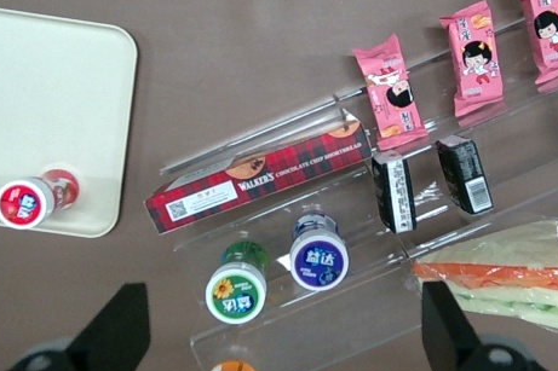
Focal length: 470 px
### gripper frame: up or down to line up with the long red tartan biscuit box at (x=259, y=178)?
Down.

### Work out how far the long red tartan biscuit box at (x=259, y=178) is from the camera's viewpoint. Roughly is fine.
About 48 centimeters.

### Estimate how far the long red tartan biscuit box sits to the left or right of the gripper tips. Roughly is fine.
Left 5 centimeters.

